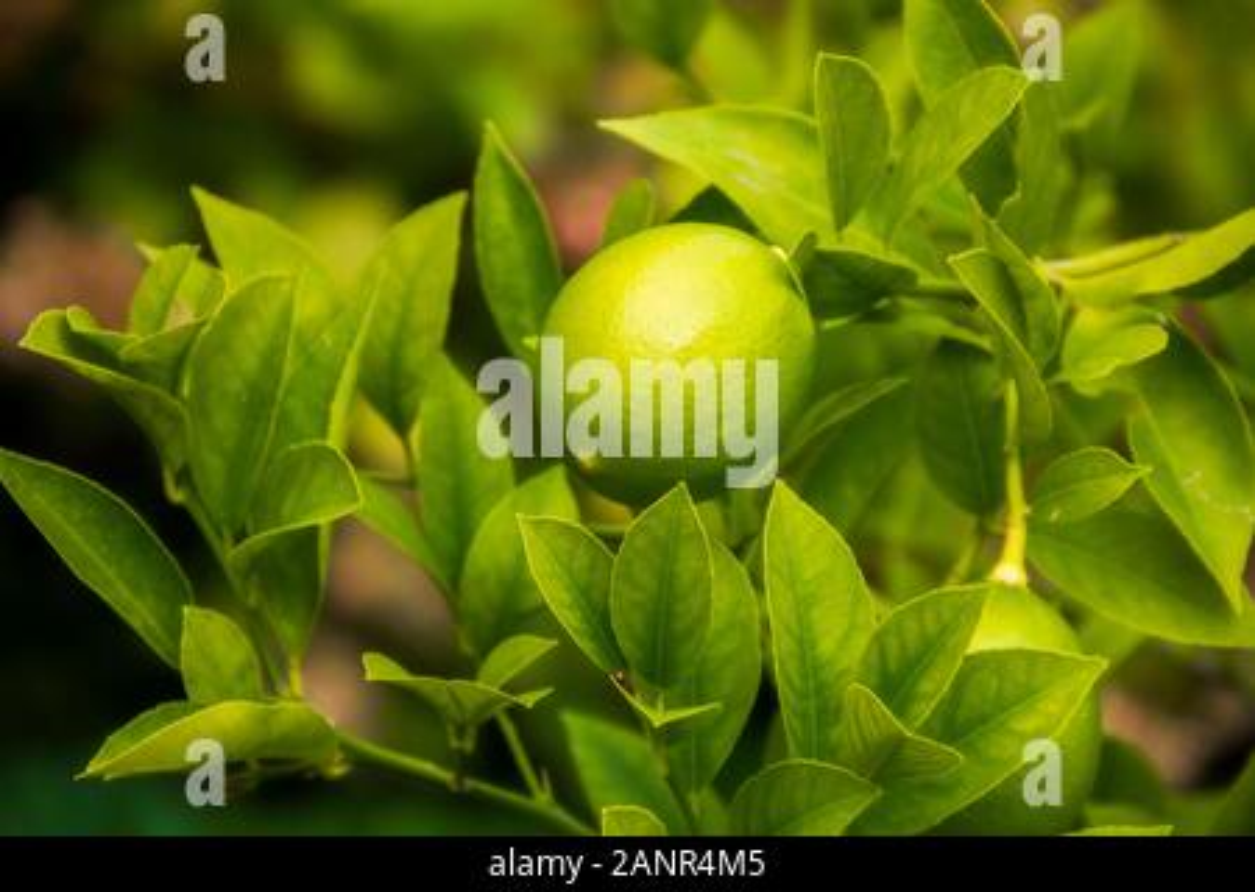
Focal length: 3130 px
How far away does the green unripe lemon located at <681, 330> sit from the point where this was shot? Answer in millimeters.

574 mm

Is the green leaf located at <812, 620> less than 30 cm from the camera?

no

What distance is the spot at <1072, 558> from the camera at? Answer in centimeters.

62.0 cm

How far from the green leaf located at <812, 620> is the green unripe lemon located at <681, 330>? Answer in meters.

0.058 m

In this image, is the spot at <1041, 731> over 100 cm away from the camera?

no

